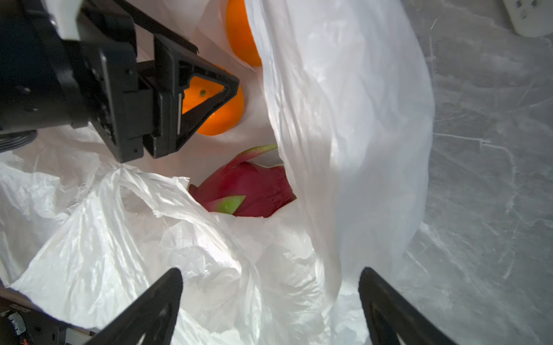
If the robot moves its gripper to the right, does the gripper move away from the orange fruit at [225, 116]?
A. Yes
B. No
A. Yes
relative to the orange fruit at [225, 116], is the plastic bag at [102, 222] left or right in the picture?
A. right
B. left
B. left
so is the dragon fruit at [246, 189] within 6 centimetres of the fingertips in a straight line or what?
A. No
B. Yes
A. No
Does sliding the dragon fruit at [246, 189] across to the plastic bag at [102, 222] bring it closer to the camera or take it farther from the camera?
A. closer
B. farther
A. closer
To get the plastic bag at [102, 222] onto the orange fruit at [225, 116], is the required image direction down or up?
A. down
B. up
B. up
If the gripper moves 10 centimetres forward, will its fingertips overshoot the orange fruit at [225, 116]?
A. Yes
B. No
B. No
